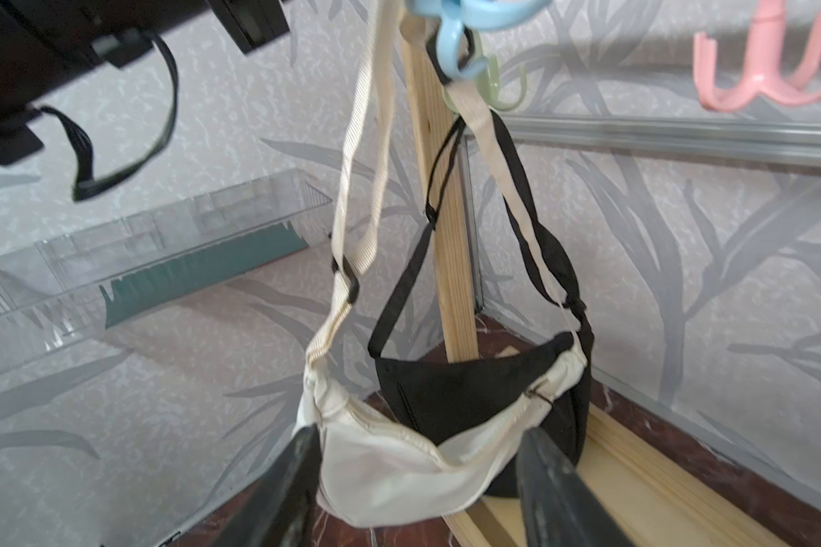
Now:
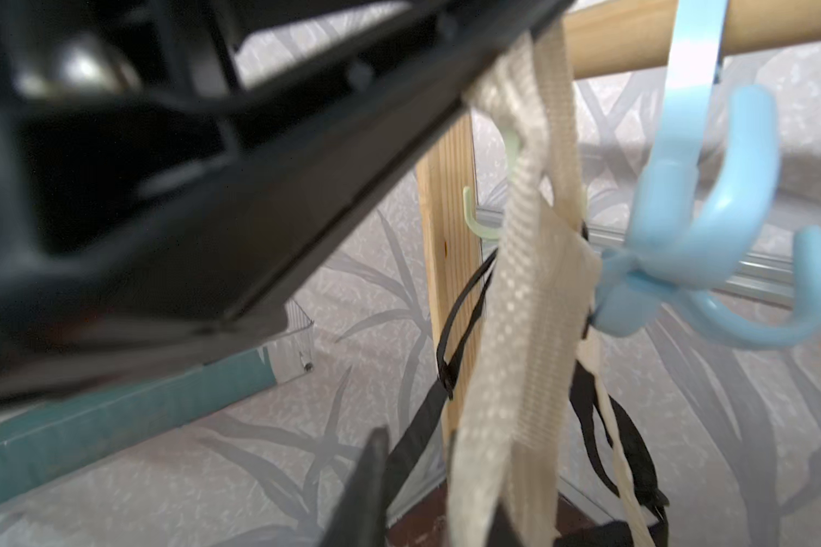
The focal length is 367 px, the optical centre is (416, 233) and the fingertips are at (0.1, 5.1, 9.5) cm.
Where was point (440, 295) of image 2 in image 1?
[426, 159]
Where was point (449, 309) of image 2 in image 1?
[432, 163]
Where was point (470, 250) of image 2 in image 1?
[446, 120]
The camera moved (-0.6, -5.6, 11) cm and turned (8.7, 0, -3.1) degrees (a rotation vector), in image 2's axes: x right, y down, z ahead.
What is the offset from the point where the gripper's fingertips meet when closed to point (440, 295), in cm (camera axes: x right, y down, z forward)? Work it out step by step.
In image 1: (426, 159)
Lens distortion: small, but non-square pixels can throw off triangulation
Depth: about 30.2 cm
Right of the camera: about 2.0 cm
Down from the camera: about 4.8 cm
From the fingertips = (right, down, depth) - fingertips = (2.0, 4.8, 30.2) - (0.1, 5.1, 9.5) = (1.9, -0.3, 20.7) cm
Between the fingers? no
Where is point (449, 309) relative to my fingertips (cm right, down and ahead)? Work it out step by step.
In image 1: (432, 163)
Lens distortion: small, but non-square pixels can throw off triangulation
Depth: about 30.6 cm
Right of the camera: about 2.8 cm
Down from the camera: about 5.9 cm
From the fingertips = (right, down, depth) - fingertips = (2.8, 5.9, 30.6) - (0.1, 5.1, 9.5) = (2.7, 0.8, 21.1) cm
Between the fingers? no
